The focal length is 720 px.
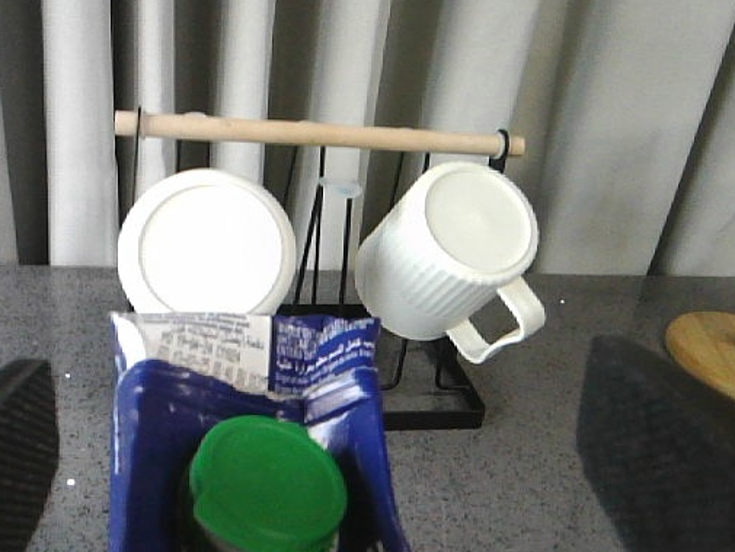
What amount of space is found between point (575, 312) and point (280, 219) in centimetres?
36.1

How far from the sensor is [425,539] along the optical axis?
0.38 meters

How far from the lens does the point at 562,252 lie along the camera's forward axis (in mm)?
688

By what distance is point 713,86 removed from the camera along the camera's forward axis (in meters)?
0.62

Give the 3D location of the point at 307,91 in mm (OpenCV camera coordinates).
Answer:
(-48, -148, 565)

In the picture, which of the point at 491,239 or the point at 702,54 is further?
the point at 702,54

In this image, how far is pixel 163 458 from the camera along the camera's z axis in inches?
5.64

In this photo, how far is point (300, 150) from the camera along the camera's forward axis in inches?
22.46

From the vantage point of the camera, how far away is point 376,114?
24.00 inches

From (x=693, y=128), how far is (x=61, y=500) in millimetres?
560

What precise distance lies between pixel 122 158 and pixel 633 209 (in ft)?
1.47

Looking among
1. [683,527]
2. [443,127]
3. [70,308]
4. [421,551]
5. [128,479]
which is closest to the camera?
[683,527]

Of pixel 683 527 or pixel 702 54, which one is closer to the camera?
pixel 683 527

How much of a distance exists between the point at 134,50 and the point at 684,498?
0.49m

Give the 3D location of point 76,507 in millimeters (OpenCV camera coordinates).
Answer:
(-146, 115, 366)

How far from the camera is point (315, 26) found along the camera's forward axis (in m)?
0.54

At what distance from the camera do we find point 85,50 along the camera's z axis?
48.2 centimetres

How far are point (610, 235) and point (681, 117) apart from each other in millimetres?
121

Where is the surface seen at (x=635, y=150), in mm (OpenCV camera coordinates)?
(234, -110, 637)

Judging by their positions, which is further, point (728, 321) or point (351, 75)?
point (728, 321)

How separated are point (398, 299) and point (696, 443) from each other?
12.83 inches

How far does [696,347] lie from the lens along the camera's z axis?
22.88 inches

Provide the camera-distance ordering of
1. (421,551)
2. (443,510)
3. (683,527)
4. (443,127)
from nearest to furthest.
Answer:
(683,527) → (421,551) → (443,510) → (443,127)
